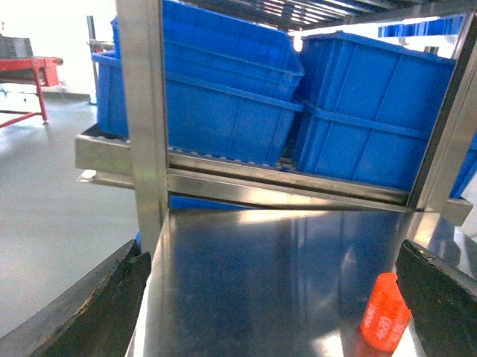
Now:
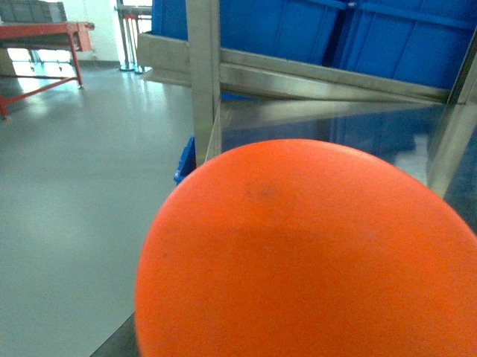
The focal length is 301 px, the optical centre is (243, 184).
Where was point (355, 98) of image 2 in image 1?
[314, 203]
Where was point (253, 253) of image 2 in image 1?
out of view
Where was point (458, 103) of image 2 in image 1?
[417, 208]
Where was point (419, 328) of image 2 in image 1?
out of view
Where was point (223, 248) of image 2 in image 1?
out of view
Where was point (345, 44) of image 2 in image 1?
[303, 146]
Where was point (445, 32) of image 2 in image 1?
[400, 140]
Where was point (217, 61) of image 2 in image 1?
[163, 170]
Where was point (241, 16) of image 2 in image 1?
[194, 114]
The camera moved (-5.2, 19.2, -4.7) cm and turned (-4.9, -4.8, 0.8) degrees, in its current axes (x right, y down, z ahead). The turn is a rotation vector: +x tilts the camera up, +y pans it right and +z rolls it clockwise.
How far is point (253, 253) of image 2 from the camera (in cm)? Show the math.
Same point in image 1: out of view, so can't triangulate
Depth by eye ≈ 6.3 cm
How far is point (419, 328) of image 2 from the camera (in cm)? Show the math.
Same point in image 1: out of view, so can't triangulate
Depth by eye ≈ 5.4 cm
